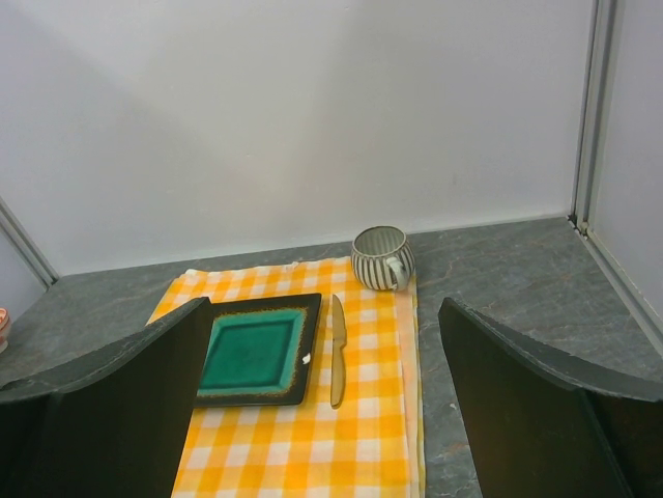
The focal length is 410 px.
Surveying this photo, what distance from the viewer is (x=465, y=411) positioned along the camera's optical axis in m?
0.122

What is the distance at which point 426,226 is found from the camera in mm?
796

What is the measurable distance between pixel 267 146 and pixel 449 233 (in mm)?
370

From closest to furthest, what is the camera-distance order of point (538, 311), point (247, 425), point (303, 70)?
point (247, 425) < point (538, 311) < point (303, 70)

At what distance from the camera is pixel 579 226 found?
718 mm

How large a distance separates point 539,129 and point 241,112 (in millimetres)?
510

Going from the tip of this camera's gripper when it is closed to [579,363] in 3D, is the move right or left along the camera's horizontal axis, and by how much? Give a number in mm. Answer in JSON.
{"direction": "right", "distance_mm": 55}

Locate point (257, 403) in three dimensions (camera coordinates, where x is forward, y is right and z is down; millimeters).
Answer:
(497, -89, 188)

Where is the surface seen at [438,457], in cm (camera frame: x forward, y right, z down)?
(41.2, 11.2, 21.2)

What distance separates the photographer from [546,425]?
0.253ft

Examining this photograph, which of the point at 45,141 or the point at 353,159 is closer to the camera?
the point at 353,159

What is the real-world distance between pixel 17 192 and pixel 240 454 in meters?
0.803

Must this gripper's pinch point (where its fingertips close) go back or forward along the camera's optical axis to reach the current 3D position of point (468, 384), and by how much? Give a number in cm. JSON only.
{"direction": "back", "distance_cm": 3.0}

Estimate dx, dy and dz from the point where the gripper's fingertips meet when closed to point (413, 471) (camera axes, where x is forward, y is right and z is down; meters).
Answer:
(0.252, 0.086, 0.200)

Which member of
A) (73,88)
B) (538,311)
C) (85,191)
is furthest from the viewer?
(85,191)

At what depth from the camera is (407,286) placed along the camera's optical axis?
0.634 m

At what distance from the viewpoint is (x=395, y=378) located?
501mm

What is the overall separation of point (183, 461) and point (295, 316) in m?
0.242

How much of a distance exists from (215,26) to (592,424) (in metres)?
0.734

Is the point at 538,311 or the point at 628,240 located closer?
the point at 538,311

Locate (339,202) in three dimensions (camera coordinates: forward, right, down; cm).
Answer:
(79.2, 1.8, -9.2)

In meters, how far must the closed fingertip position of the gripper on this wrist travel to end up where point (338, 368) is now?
0.406

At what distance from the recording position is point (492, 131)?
0.682 m

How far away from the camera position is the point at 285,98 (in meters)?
0.695

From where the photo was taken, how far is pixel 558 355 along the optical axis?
9.1 cm

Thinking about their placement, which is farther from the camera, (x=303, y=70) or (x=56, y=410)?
(x=303, y=70)

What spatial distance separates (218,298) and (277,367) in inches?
9.34
